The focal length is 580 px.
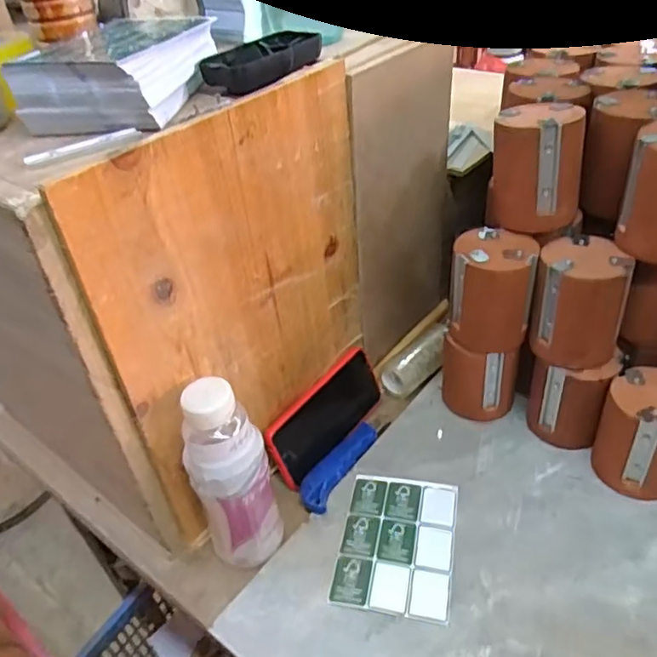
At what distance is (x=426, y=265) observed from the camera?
0.74m

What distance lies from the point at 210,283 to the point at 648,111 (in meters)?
0.42

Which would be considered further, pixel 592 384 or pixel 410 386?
pixel 410 386

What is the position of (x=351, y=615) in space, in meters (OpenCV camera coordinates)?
(0.019, 0.240, 0.488)

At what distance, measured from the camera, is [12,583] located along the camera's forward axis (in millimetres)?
1364

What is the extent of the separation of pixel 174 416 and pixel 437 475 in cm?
27.7

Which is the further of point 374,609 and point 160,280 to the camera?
point 374,609

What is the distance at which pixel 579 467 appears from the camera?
0.59m

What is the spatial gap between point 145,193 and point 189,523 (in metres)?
0.32

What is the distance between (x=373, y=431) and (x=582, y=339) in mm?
238

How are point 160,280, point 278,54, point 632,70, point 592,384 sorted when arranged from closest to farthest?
point 160,280, point 278,54, point 592,384, point 632,70

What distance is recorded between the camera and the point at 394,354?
726 mm

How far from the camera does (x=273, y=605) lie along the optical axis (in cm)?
50.2

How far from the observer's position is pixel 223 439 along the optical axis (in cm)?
45.8

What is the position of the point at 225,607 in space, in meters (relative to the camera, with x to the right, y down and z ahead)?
(-0.090, 0.245, 0.511)

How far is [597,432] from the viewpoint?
0.57 metres

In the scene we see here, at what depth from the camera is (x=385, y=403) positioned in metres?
0.70

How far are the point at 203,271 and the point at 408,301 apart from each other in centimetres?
35.1

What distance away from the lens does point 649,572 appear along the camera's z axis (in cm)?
49.5

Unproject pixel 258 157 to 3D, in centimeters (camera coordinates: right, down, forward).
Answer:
(-5.5, -13.3, 45.4)

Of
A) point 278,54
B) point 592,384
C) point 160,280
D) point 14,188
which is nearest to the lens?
point 14,188

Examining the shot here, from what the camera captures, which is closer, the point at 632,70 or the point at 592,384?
the point at 592,384

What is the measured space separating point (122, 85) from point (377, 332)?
1.323ft
